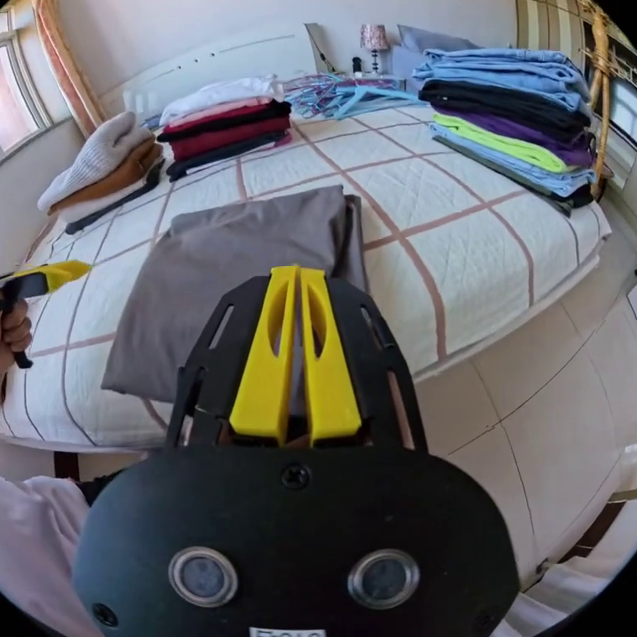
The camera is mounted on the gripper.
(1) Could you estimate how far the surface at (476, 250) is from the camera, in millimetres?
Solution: 265 mm.
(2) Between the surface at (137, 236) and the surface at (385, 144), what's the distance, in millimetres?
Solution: 570 mm.
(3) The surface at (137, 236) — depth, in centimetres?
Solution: 36.0 cm.
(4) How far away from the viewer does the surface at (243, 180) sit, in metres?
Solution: 0.404 m.
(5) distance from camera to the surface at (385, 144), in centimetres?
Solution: 42.9 cm.
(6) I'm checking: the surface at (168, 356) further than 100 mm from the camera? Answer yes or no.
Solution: Yes.
